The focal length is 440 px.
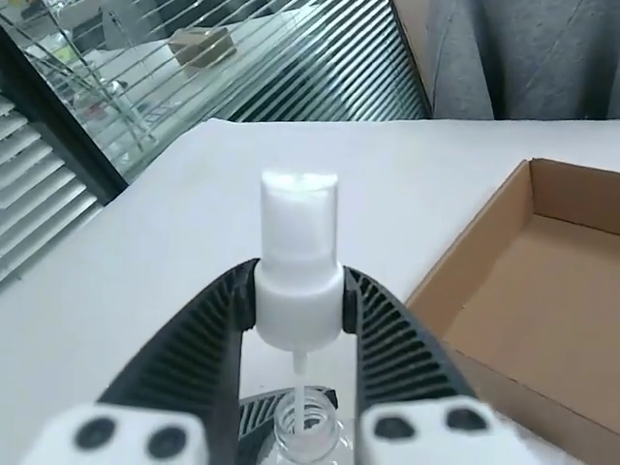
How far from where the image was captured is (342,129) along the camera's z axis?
624 mm

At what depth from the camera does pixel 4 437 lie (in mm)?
404

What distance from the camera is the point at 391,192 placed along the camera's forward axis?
47.1cm

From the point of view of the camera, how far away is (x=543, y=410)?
0.213 metres

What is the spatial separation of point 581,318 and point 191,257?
40.0cm

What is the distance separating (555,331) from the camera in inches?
11.03

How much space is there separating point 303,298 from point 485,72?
539 millimetres

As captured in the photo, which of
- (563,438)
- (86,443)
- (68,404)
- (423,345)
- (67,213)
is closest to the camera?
(86,443)

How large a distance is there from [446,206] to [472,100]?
22.4 cm

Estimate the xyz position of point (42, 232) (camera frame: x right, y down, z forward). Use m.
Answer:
(-0.409, -0.001, 0.649)

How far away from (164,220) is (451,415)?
59.2cm

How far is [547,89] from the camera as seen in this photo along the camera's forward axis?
51.5 cm

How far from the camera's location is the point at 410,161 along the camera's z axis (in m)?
0.504

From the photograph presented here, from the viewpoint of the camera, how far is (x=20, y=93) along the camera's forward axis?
0.598m

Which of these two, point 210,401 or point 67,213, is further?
point 67,213

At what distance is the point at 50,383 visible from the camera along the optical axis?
0.440 m

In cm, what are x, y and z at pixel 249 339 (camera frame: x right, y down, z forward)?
(-6.0, 9.3, 38.0)

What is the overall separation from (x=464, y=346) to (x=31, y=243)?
0.634 metres

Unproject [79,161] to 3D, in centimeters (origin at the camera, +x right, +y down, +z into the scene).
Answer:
(-35.8, -10.7, 65.9)

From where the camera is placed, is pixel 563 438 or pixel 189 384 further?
pixel 563 438

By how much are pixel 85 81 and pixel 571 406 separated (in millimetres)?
737

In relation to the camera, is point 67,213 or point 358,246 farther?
point 67,213

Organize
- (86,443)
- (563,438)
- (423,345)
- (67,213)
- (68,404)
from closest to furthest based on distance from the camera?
(86,443)
(423,345)
(563,438)
(68,404)
(67,213)
